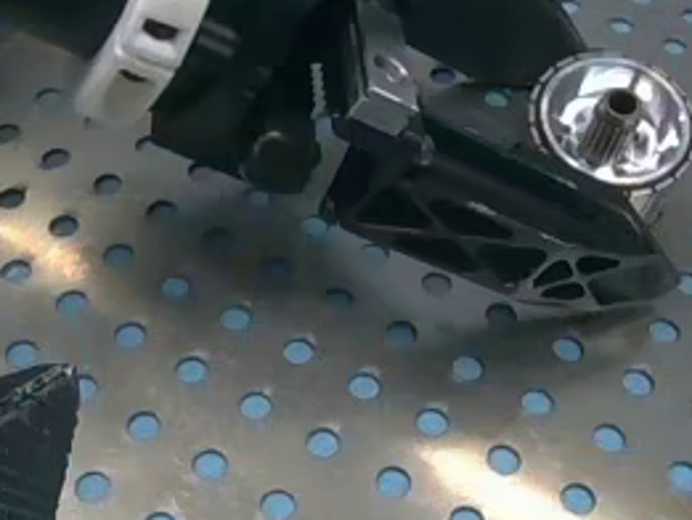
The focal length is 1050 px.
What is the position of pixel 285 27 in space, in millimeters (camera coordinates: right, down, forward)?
(-11, -40, 182)

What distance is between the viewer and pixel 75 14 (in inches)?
6.82

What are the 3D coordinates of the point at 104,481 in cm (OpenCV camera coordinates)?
(-4.8, 4.4, 20.6)

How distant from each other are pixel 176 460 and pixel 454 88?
10.6 centimetres

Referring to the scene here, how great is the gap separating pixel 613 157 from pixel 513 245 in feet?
0.12

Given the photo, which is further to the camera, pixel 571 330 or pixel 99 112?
pixel 571 330

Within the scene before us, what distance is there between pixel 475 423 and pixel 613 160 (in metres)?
0.07

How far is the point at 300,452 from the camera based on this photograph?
0.21 meters

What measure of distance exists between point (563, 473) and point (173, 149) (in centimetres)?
10.1

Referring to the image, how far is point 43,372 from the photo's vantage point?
100mm

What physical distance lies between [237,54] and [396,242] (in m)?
0.05

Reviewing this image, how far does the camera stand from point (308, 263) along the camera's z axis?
24.0 cm

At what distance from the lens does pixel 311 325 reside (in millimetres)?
229

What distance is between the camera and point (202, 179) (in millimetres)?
256

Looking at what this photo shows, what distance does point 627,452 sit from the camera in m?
0.22

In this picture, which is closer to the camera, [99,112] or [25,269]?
[99,112]

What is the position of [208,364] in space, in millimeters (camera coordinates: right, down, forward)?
(-29, 22, 220)

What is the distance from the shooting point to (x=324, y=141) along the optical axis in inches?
10.16

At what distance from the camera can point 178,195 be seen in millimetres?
251
